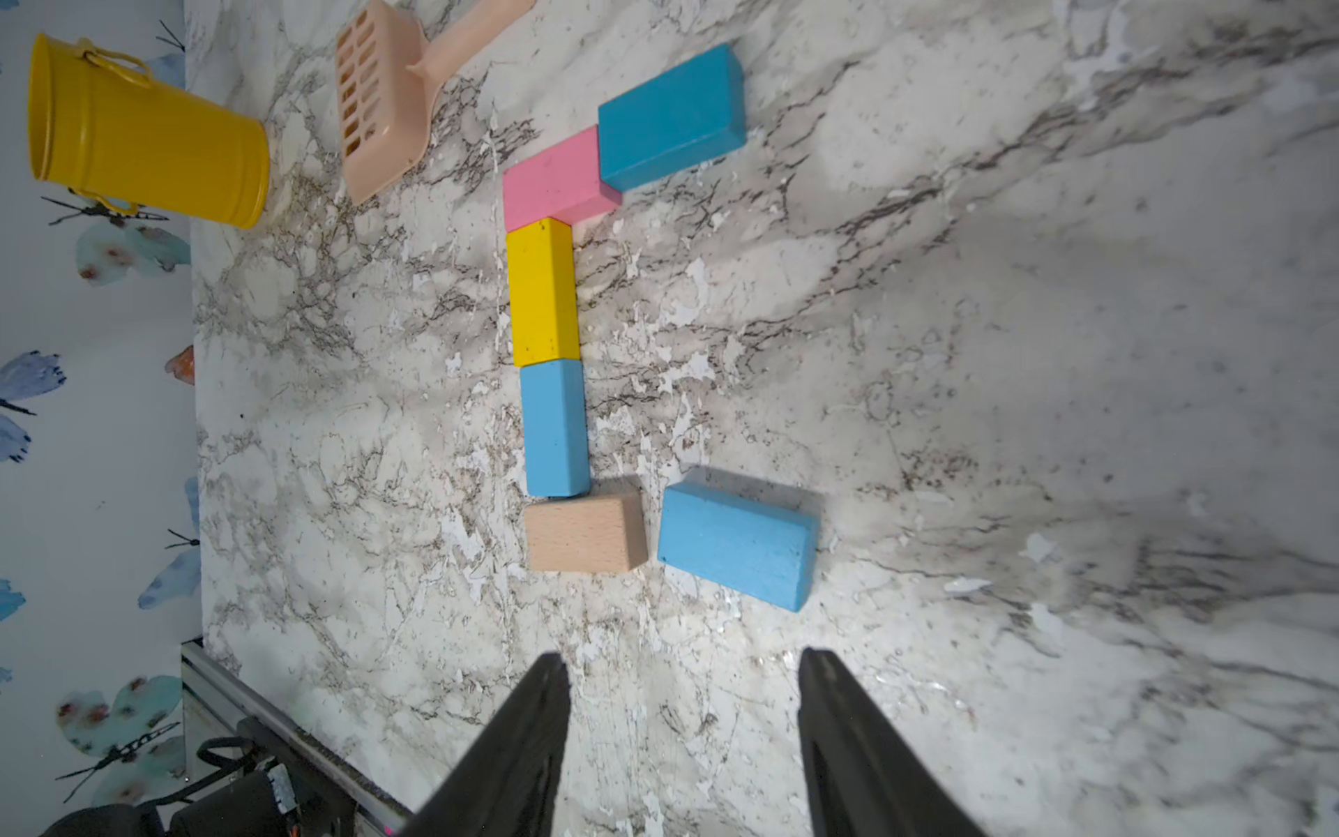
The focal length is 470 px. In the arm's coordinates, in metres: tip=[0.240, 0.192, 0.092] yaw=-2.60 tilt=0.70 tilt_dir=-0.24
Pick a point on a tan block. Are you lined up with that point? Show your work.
Tan block: at (585, 532)
Going straight down, the gripper lands at: (788, 579)
Offset right in the image ≈ -0.090 m
Offset up in the image ≈ 0.004 m
Image right, in the arm's axes = (cos(yaw), sin(yaw)) = (cos(-2.60), sin(-2.60)) = (-0.857, -0.516)
Image up, in the arm's axes = (-sin(yaw), cos(yaw)) = (0.516, -0.857)
Move = offset right × image right + offset up × image up = -0.090 × (-0.857, -0.516) + 0.004 × (0.516, -0.857) = (0.079, 0.043) m
Goal = tip + move = (0.240, 0.192) + (0.079, 0.043) = (0.319, 0.235) m
Distance to move = √(0.079² + 0.043²) = 0.090 m
Lined up (within 0.02 m)? 0.090 ≥ 0.02, so no
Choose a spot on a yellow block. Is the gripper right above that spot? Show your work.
Yellow block: at (544, 289)
Going straight down, the gripper lands at: (788, 579)
Offset right in the image ≈ -0.112 m
Offset up in the image ≈ 0.106 m
Image right, in the arm's axes = (cos(yaw), sin(yaw)) = (cos(-2.60), sin(-2.60)) = (-0.857, -0.516)
Image up, in the arm's axes = (-sin(yaw), cos(yaw)) = (0.516, -0.857)
Move = offset right × image right + offset up × image up = -0.112 × (-0.857, -0.516) + 0.106 × (0.516, -0.857) = (0.151, -0.033) m
Goal = tip + move = (0.240, 0.192) + (0.151, -0.033) = (0.391, 0.159) m
Distance to move = √(0.151² + (-0.033)²) = 0.155 m
Lined up (within 0.02 m)? 0.155 ≥ 0.02, so no
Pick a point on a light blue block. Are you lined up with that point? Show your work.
Light blue block: at (555, 427)
Going straight down, the gripper lands at: (788, 579)
Offset right in the image ≈ -0.107 m
Offset up in the image ≈ 0.047 m
Image right, in the arm's axes = (cos(yaw), sin(yaw)) = (cos(-2.60), sin(-2.60)) = (-0.857, -0.516)
Image up, in the arm's axes = (-sin(yaw), cos(yaw)) = (0.516, -0.857)
Move = offset right × image right + offset up × image up = -0.107 × (-0.857, -0.516) + 0.047 × (0.516, -0.857) = (0.116, 0.015) m
Goal = tip + move = (0.240, 0.192) + (0.116, 0.015) = (0.356, 0.207) m
Distance to move = √(0.116² + 0.015²) = 0.117 m
Lined up (within 0.02 m)? 0.117 ≥ 0.02, so no
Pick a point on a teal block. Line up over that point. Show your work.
Teal block: at (670, 116)
Going straight down, the gripper lands at: (788, 579)
Offset right in the image ≈ -0.044 m
Offset up in the image ≈ 0.157 m
Image right, in the arm's axes = (cos(yaw), sin(yaw)) = (cos(-2.60), sin(-2.60)) = (-0.857, -0.516)
Image up, in the arm's axes = (-sin(yaw), cos(yaw)) = (0.516, -0.857)
Move = offset right × image right + offset up × image up = -0.044 × (-0.857, -0.516) + 0.157 × (0.516, -0.857) = (0.119, -0.112) m
Goal = tip + move = (0.240, 0.192) + (0.119, -0.112) = (0.359, 0.080) m
Distance to move = √(0.119² + (-0.112)²) = 0.163 m
Lined up before the move (within 0.02 m)? 0.163 ≥ 0.02, so no
